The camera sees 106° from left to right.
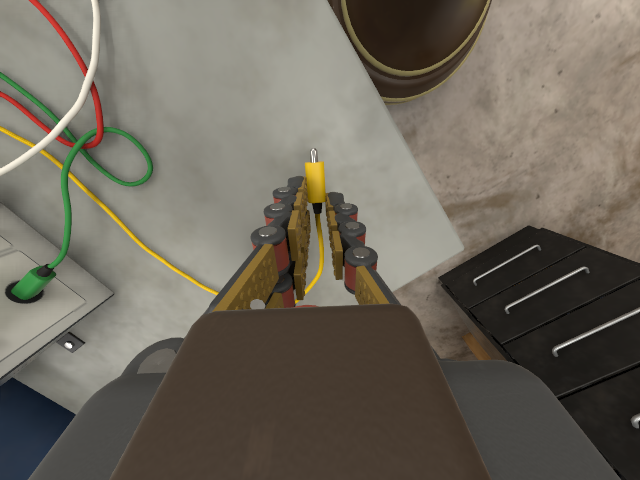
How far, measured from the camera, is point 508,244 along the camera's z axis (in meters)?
1.166

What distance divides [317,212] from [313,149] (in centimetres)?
4.4

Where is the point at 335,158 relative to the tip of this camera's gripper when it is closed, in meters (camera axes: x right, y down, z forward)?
(0.016, -0.057, 0.052)

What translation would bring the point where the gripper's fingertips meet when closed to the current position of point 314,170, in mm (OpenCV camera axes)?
(-2, -31, 0)

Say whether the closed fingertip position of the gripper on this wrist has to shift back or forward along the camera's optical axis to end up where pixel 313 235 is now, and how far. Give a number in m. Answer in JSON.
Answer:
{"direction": "forward", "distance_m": 0.079}

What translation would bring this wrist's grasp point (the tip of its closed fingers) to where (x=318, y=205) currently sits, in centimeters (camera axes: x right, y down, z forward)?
(0.1, -0.8, 1.2)

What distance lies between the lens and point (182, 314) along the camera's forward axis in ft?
0.919

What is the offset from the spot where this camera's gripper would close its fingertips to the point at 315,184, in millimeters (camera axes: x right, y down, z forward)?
(-1, -22, 3)

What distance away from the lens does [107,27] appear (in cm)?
18.3

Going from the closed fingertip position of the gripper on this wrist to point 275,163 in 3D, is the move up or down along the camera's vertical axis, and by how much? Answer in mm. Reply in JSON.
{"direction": "up", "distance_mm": 52}

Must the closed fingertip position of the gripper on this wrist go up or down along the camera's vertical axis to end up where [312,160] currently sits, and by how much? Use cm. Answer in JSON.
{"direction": "up", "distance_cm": 3.8}

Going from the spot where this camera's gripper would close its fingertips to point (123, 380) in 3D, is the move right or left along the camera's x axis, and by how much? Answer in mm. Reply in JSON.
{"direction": "left", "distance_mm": 37}

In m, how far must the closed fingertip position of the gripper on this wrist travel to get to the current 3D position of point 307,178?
0.027

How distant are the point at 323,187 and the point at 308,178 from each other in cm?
1.2

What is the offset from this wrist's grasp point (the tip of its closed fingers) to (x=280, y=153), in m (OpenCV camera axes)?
(-0.033, -0.060, 0.050)

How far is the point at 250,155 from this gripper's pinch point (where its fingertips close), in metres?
0.098

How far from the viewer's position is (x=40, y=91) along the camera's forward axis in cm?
19.7

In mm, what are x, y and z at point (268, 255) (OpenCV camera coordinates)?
(-20, 6, 93)

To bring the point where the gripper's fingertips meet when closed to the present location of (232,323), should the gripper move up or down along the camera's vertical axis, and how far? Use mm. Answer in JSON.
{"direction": "down", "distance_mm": 28}

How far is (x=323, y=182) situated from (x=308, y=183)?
0.035ft
